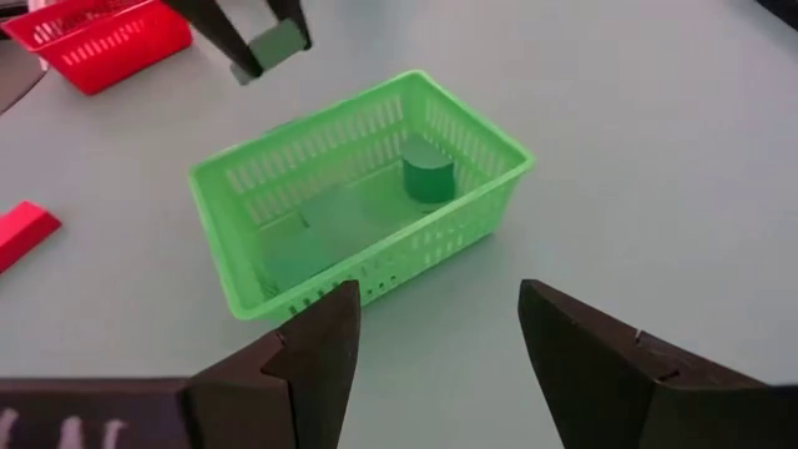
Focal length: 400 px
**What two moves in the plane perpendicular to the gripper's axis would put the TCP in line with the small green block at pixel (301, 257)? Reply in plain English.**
You'd move 6.0 centimetres left and 2.9 centimetres down.

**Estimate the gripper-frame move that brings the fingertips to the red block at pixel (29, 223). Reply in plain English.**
Shift 26.2 centimetres left, 3.7 centimetres down and 15.6 centimetres forward.

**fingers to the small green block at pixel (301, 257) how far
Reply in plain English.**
About 10.9 centimetres straight-line.

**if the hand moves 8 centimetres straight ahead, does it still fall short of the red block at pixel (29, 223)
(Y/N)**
Y.

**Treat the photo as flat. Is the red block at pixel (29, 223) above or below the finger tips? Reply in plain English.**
In the photo, the red block at pixel (29, 223) is above the finger tips.

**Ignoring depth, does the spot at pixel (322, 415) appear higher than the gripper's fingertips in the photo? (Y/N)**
N.

